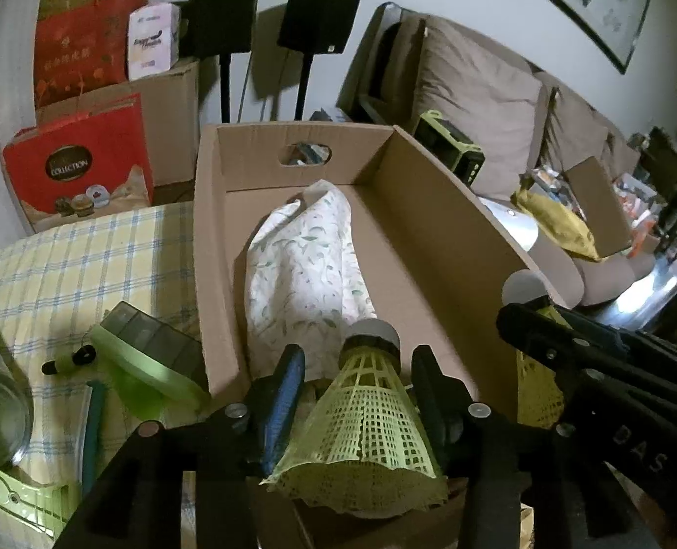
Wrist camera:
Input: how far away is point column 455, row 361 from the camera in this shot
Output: ~239 millimetres
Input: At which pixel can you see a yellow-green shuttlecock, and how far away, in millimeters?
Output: column 365, row 425, 75 millimetres
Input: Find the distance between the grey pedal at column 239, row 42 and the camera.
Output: No grey pedal in view, so I can't say.
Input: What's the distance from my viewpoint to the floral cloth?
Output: ~200 millimetres
